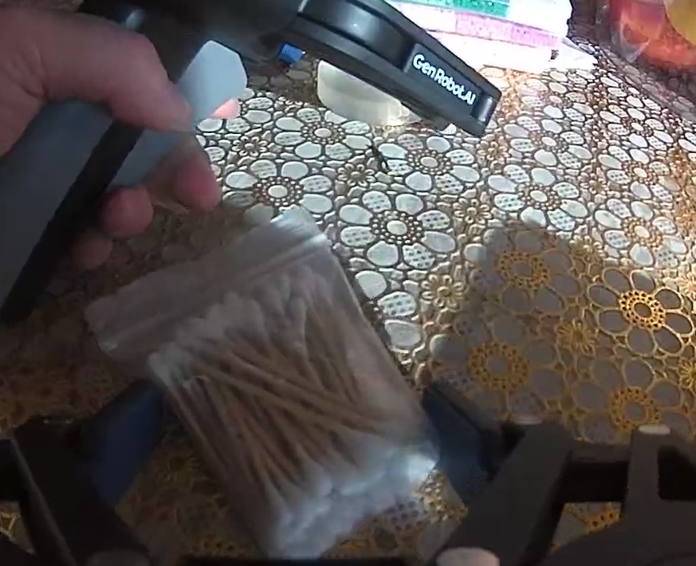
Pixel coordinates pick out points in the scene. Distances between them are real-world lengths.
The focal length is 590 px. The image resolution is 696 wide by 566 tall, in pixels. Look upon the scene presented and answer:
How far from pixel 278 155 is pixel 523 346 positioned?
0.13 meters

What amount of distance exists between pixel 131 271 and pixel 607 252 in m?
0.18

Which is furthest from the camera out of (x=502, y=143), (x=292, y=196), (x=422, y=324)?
(x=502, y=143)

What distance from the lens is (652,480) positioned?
0.239 ft

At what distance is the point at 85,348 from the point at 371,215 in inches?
4.56

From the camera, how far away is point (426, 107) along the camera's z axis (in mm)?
185

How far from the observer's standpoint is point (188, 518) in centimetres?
13.6

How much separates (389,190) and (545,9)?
5.98 inches

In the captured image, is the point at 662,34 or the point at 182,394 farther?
the point at 662,34

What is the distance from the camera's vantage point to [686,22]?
279mm

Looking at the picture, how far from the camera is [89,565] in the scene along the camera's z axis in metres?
0.05

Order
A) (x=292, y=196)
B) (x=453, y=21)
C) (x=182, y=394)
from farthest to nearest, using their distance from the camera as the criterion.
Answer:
1. (x=453, y=21)
2. (x=292, y=196)
3. (x=182, y=394)

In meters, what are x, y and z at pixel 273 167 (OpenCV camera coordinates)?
(-0.031, -0.048, 0.243)

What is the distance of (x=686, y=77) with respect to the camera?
0.32 meters

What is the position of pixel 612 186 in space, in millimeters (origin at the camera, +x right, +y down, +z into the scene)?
(124, -43, 255)

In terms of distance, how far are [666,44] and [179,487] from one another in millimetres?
356

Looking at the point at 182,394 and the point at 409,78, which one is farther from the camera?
the point at 409,78

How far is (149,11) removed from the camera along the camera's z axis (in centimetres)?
14.7

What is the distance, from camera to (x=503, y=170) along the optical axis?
0.831 feet

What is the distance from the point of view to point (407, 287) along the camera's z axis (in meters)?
0.20

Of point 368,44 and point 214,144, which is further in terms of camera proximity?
point 214,144

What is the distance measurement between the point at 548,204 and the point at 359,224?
0.08 m

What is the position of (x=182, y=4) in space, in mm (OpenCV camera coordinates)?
(-42, -73, 139)
